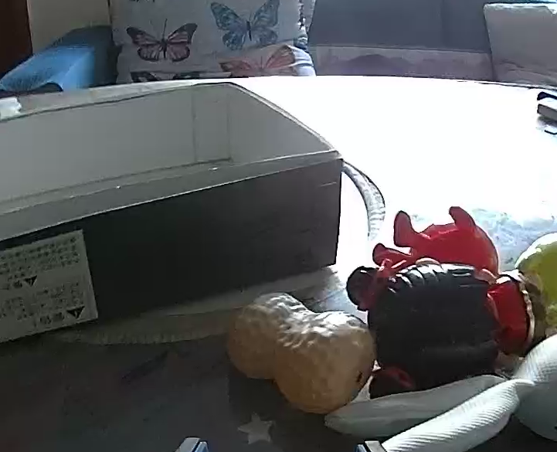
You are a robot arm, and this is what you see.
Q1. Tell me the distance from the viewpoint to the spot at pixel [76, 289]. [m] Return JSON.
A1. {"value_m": 0.272}

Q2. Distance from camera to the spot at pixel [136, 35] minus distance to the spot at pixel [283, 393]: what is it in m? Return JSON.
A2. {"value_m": 1.455}

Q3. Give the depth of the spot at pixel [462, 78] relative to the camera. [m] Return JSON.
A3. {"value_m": 1.956}

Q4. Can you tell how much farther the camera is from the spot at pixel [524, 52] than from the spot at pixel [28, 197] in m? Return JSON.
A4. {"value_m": 1.441}

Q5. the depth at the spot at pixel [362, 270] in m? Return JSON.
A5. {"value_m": 0.256}

